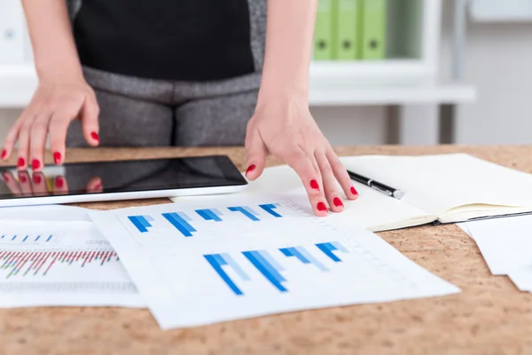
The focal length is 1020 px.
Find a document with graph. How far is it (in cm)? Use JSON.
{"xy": [254, 260], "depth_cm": 91.8}
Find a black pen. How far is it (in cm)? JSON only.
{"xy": [377, 185], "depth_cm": 117.0}
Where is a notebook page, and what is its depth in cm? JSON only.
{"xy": [355, 211], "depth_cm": 108.0}
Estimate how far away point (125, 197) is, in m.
1.15
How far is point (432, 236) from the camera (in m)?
1.01
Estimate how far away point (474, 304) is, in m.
0.85
